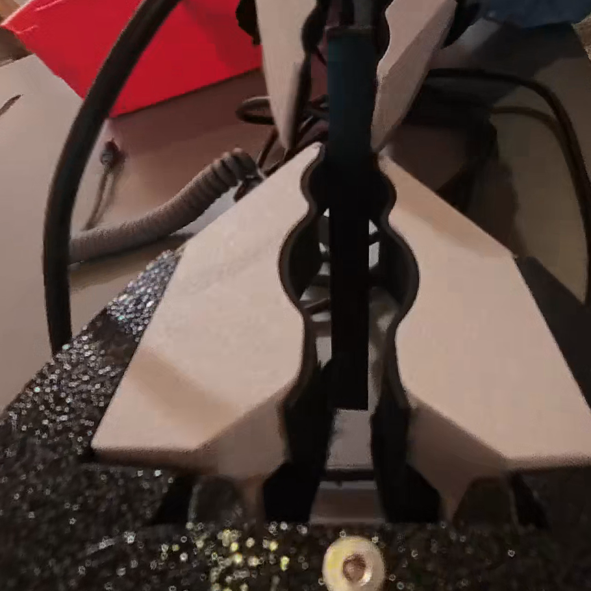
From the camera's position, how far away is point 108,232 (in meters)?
0.31

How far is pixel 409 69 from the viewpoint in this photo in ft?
0.52

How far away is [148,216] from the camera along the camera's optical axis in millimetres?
298

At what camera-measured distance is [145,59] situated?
399 mm

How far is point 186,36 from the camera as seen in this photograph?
1.240ft

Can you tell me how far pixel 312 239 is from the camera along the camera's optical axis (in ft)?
0.34

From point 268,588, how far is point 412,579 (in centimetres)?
1.3

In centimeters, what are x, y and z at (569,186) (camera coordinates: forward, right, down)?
(20.2, 11.4, -4.7)

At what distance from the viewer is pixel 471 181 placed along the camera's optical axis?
22.8 cm

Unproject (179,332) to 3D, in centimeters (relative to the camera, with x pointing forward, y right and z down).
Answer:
(8.4, -1.7, 0.4)

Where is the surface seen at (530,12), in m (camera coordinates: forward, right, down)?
(0.259, 0.131, -0.161)

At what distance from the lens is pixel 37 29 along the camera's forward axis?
0.38 metres

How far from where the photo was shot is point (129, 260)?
12.10 inches
